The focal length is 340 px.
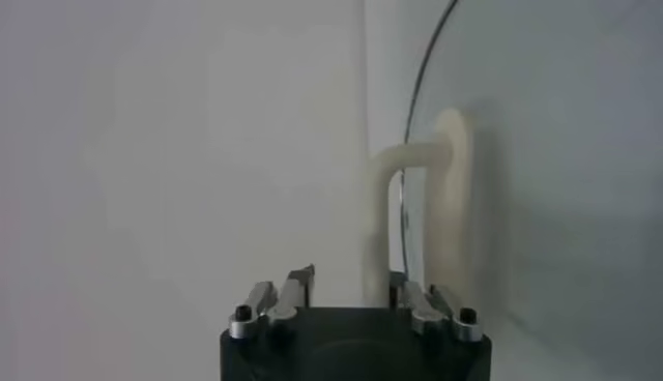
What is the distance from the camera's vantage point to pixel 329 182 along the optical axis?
49.2cm

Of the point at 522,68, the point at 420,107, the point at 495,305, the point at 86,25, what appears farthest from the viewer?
the point at 86,25

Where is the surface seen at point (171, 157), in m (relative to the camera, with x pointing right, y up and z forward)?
(-0.225, 0.047, 0.472)

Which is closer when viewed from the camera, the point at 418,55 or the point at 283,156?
the point at 418,55

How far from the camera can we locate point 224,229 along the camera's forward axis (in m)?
0.493

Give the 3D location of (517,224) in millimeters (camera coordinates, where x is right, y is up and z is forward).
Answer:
(82, -14, 150)

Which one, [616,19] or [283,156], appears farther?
[283,156]

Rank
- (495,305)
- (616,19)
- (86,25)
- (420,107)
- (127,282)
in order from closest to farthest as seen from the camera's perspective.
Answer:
(616,19), (495,305), (420,107), (86,25), (127,282)

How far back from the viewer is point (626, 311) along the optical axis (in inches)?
4.04

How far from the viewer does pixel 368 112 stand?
44.9cm

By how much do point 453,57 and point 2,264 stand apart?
0.628m

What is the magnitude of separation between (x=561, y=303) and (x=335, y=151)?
0.381m

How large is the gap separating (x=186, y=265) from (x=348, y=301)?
246 mm

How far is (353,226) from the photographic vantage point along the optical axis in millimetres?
504

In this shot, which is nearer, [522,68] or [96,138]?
[522,68]

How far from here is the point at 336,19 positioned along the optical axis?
0.458 metres

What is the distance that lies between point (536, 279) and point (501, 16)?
0.117 m

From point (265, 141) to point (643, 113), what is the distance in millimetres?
426

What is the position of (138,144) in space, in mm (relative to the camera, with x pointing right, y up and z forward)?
(-269, 65, 466)

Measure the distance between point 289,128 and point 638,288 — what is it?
0.423 metres

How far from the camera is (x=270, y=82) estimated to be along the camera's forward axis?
465mm

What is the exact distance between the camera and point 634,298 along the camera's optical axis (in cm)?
10.0

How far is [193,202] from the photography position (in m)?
0.483
